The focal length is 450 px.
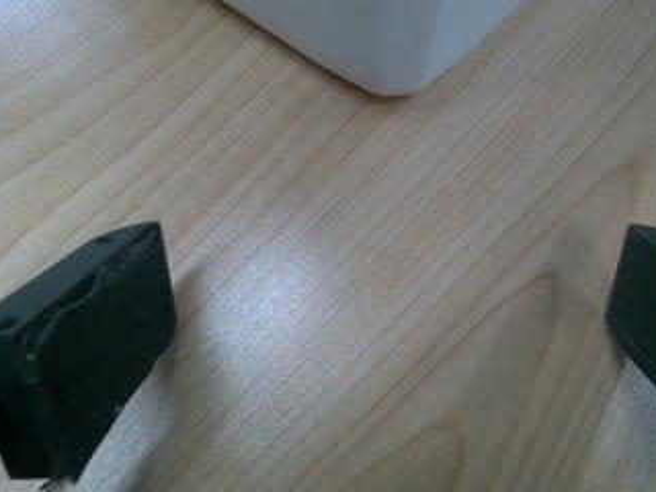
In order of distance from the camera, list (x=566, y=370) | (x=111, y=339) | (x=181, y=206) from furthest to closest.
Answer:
1. (x=181, y=206)
2. (x=566, y=370)
3. (x=111, y=339)

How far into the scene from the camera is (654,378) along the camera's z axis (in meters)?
0.072

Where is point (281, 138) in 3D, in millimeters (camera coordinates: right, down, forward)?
(-12, -28, 117)

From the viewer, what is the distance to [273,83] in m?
0.125

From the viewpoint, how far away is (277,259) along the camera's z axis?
0.342 ft

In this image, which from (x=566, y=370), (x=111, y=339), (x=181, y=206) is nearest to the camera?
(x=111, y=339)

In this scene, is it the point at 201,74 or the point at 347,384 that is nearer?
the point at 347,384

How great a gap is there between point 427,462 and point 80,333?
0.215ft

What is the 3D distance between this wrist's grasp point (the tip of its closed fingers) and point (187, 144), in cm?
6.5

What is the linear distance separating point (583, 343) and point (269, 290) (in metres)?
0.070

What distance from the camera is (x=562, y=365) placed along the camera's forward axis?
0.300ft

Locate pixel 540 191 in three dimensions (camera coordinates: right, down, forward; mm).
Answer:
(53, -14, 108)

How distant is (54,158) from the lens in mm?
118

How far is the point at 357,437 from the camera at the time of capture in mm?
89

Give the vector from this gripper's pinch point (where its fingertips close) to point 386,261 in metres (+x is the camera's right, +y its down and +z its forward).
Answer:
(-0.005, -0.004, -0.010)

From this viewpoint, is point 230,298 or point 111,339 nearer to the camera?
point 111,339

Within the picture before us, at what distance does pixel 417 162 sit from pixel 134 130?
7.4 cm

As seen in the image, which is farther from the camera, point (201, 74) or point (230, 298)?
point (201, 74)

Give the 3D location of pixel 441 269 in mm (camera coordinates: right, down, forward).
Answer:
(26, 5, 101)

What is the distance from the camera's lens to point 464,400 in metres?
0.090

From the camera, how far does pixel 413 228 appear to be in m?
0.106

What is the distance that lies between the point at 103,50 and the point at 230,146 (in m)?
0.052

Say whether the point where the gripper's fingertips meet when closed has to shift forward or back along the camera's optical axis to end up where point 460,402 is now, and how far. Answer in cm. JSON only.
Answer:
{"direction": "back", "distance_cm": 2.3}

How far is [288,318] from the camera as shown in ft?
0.324

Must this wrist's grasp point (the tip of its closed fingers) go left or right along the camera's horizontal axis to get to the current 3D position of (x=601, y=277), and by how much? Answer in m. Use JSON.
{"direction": "right", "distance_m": 0.045}

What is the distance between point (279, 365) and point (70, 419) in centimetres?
4.1

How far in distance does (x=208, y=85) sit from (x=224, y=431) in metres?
0.090
